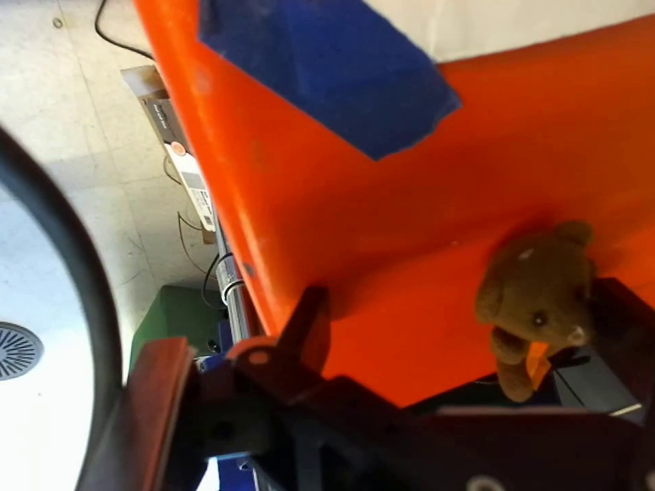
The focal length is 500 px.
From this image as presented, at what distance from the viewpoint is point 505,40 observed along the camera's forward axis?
0.118 m

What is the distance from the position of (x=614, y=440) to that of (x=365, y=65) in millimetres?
91

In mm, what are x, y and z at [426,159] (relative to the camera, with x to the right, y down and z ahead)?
(27, -23, 134)

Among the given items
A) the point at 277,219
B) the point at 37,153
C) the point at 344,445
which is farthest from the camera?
the point at 37,153

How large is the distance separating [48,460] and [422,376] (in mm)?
1784

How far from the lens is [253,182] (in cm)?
12.6

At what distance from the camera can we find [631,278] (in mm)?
194

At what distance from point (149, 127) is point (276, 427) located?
109.4 centimetres

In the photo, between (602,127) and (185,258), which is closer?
(602,127)

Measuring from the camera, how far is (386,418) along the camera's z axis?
0.086 m

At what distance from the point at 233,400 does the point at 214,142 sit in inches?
2.31

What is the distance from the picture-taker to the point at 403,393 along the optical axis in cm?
19.5

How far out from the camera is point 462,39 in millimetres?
115

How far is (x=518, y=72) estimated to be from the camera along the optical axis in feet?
0.410

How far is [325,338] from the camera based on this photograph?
0.481ft

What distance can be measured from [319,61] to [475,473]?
0.285 feet

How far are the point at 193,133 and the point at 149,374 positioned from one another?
5.5 centimetres

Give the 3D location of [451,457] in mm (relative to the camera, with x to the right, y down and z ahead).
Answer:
(18, 32, 73)

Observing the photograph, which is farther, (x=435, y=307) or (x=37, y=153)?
(x=37, y=153)

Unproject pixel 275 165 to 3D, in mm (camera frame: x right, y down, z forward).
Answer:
(-13, -20, 125)

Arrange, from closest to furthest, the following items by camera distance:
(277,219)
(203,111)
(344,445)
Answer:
(344,445) → (203,111) → (277,219)

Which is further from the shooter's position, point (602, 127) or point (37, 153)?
point (37, 153)

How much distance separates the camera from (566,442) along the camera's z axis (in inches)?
3.36
